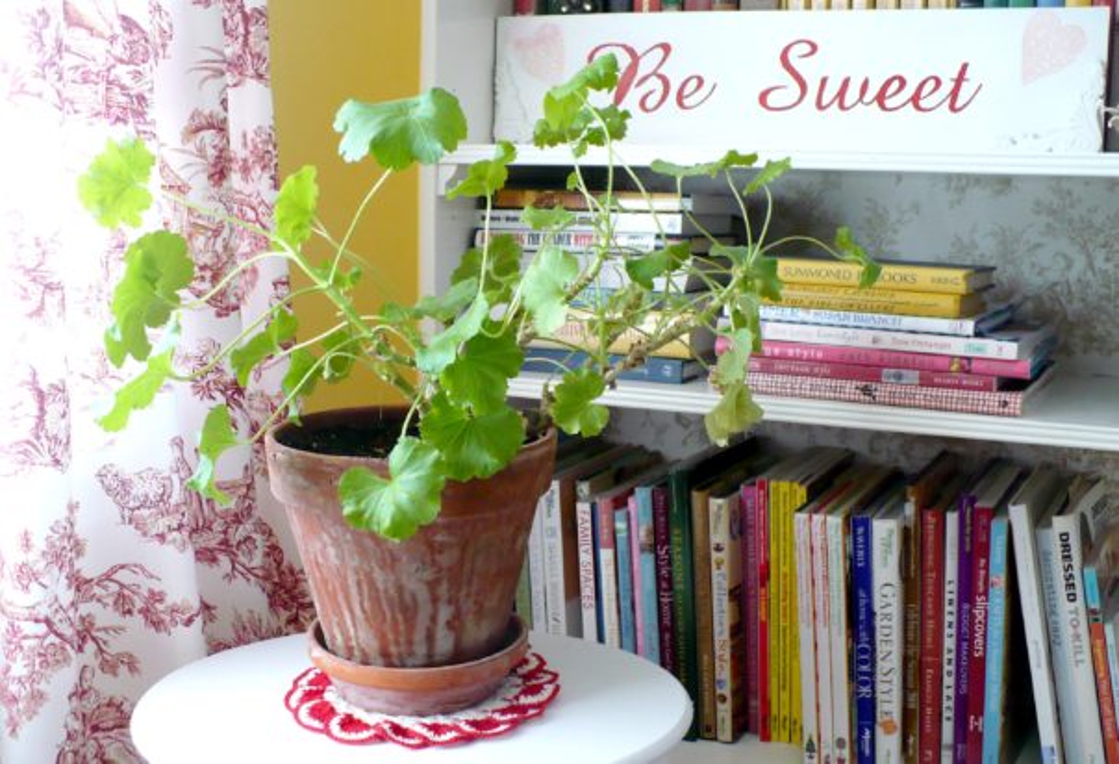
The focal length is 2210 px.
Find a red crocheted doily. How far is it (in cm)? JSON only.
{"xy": [425, 729], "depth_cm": 161.1}
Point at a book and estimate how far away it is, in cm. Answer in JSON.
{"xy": [906, 394], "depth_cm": 190.1}
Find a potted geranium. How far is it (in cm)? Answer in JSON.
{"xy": [452, 369], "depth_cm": 152.2}
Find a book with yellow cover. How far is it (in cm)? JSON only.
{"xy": [888, 275], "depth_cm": 192.8}
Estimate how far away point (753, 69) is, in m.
2.037
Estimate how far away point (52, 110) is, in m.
1.716
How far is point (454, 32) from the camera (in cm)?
208.0
